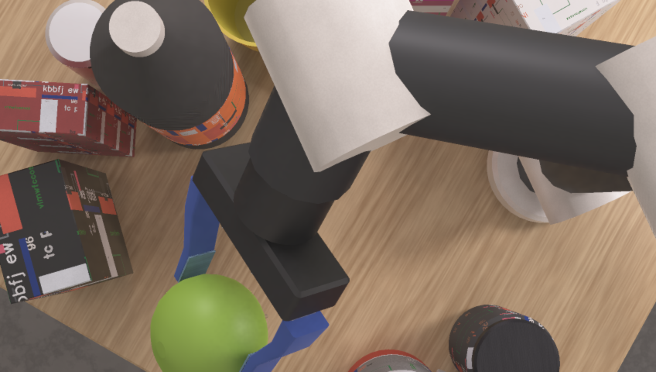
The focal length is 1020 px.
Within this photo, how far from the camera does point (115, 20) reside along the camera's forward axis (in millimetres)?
593

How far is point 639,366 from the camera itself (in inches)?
68.02

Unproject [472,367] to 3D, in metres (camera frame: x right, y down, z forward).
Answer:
(0.108, 0.136, 0.769)

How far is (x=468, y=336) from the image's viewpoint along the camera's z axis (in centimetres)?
79.4

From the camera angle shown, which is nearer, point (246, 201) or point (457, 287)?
point (246, 201)

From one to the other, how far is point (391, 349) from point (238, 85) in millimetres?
271

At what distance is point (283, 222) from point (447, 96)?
0.12 metres

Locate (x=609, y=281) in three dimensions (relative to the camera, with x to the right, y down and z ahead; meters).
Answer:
(0.247, 0.084, 0.897)

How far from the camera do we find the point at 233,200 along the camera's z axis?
22.07 inches

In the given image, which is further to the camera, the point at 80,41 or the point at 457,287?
the point at 457,287

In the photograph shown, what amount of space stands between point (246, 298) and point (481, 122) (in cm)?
22.7

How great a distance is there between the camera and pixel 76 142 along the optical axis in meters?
0.78

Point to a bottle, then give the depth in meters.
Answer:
(170, 70), 0.633 meters

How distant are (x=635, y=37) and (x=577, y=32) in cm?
12.1

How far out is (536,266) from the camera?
898 millimetres

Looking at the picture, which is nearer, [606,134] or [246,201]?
[606,134]

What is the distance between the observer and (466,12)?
32.88 inches

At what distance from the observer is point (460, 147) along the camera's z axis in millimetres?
903
